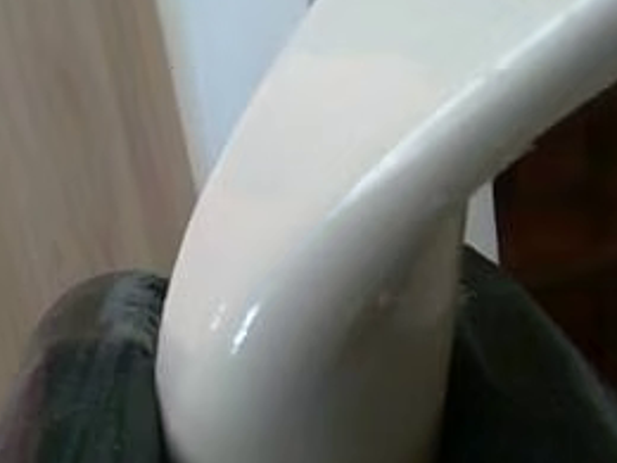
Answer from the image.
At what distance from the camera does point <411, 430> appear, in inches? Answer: about 2.4 inches
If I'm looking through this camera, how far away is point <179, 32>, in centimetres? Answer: about 105.3 centimetres
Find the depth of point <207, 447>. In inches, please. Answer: about 2.4 inches
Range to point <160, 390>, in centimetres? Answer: about 6.7 centimetres
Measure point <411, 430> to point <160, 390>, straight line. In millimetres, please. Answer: about 18 millimetres
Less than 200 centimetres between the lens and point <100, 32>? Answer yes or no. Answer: yes
